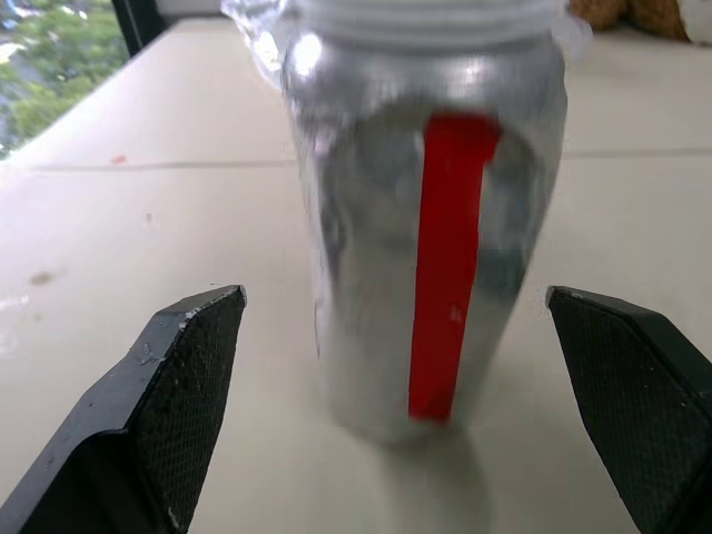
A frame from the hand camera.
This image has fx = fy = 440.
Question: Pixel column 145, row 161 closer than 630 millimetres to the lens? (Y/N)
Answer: Y

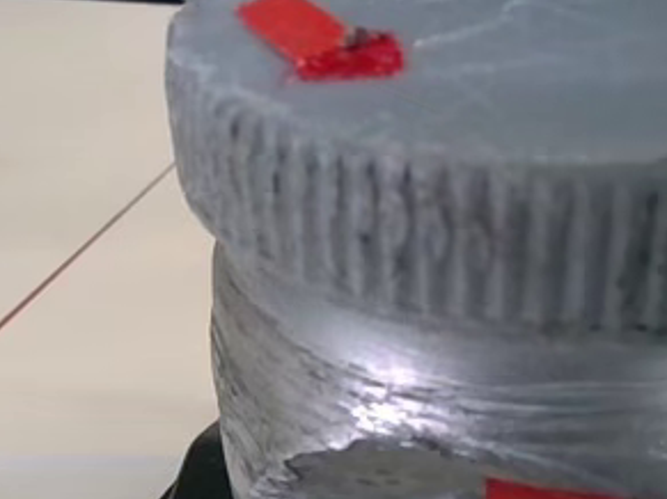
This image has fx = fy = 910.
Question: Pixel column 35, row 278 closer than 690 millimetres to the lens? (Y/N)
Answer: Y

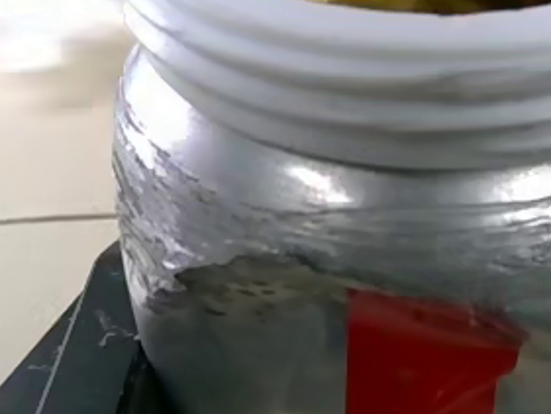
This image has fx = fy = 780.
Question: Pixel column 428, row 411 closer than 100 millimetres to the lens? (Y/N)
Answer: Y

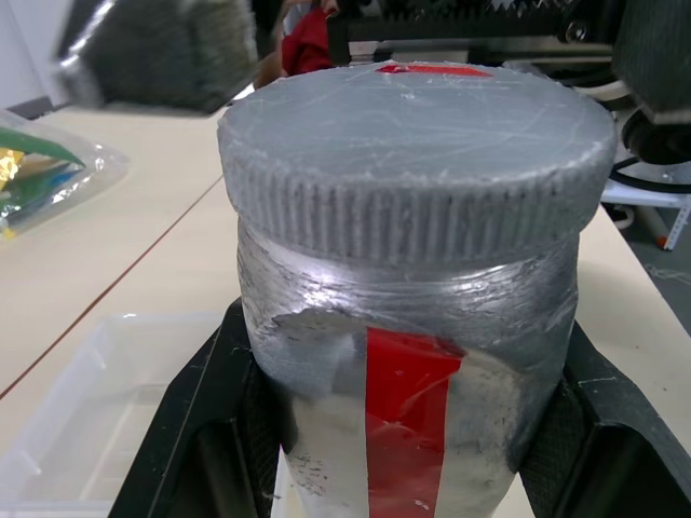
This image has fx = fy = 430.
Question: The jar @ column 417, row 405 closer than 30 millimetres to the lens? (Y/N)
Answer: N

